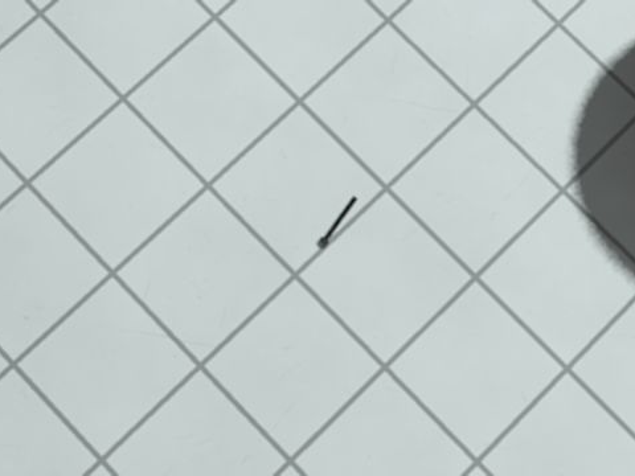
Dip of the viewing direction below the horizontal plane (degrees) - 80 deg
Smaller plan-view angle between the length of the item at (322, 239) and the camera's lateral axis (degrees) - 54 deg
